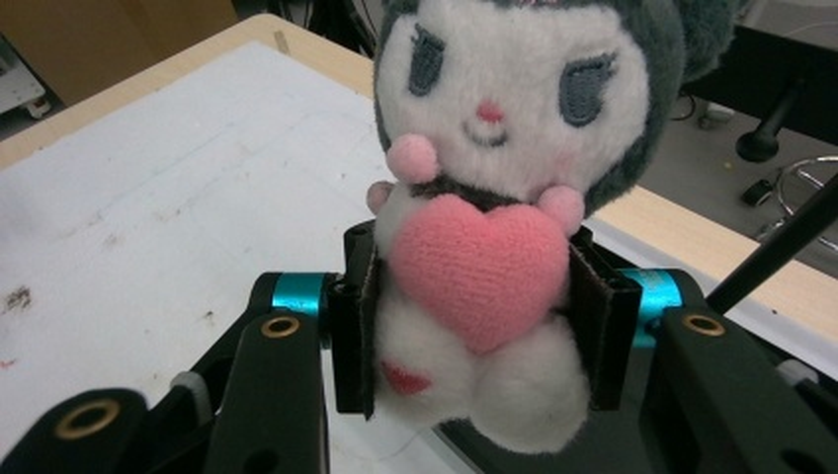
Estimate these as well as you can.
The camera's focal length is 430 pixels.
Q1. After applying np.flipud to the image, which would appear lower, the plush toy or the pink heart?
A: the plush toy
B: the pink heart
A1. A: the plush toy

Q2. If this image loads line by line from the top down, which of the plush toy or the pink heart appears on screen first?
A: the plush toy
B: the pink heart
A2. A: the plush toy

